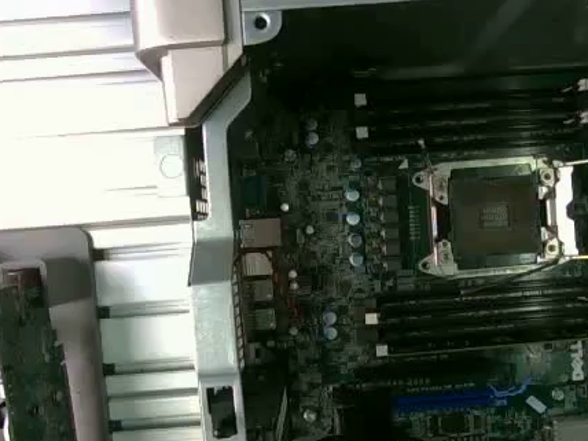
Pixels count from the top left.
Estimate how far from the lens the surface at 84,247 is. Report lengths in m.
Roughly 0.374 m.
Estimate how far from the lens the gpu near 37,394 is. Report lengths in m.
Roughly 0.320 m.
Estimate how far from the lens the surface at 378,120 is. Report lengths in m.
Roughly 0.342 m.
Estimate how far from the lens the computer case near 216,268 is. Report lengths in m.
Roughly 0.208 m.
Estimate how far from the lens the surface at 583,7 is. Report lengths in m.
Roughly 0.246 m.
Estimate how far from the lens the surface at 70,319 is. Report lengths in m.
Roughly 0.373 m.
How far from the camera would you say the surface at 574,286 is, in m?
Roughly 0.339 m.
